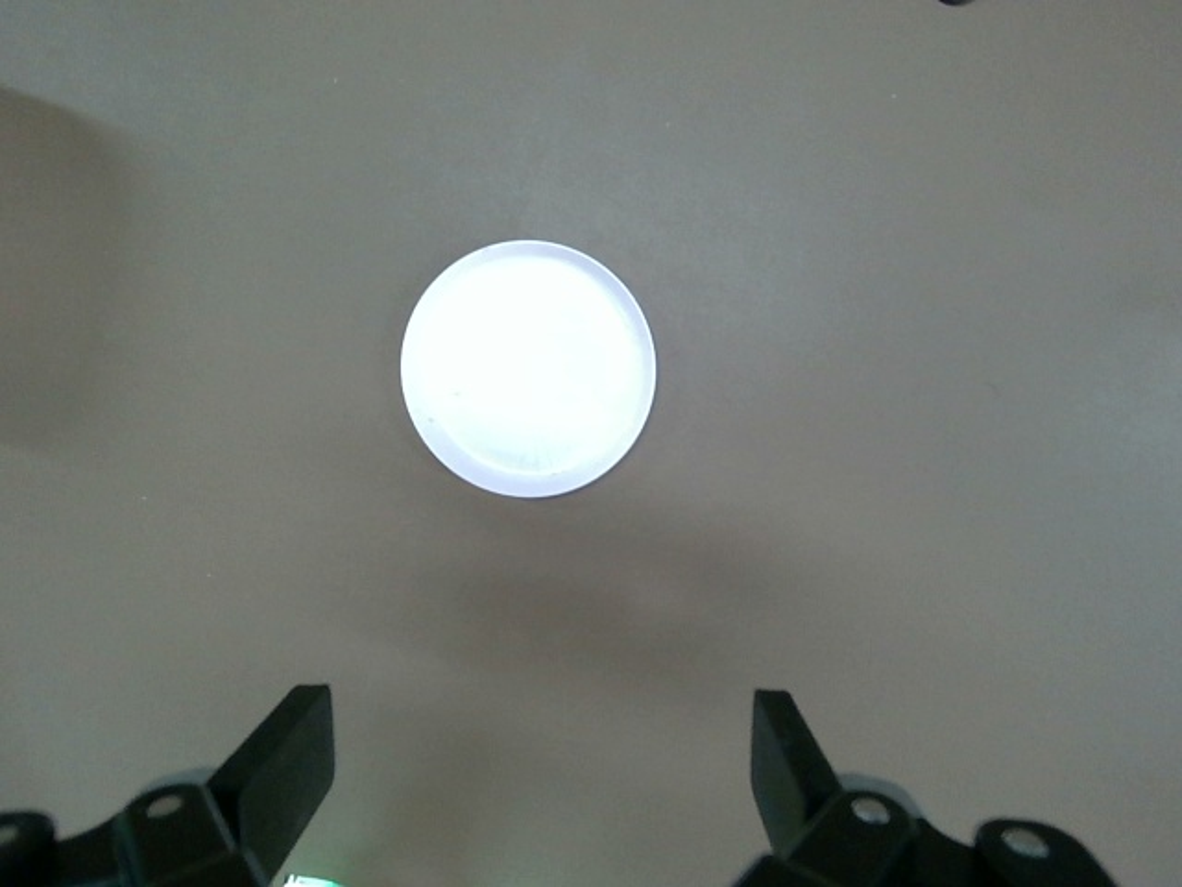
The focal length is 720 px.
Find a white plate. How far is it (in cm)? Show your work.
Pixel: (527, 346)
Endpoints: (528, 241), (528, 496)
Apparent size = 496 - 241 = 255 px
Real size ~ 18.6 cm
Depth = focal length * real size / apparent size = 720 * 18.6 / 255 = 52.5 cm
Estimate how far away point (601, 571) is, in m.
0.557
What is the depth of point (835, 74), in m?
0.501
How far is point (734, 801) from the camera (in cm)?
58.2
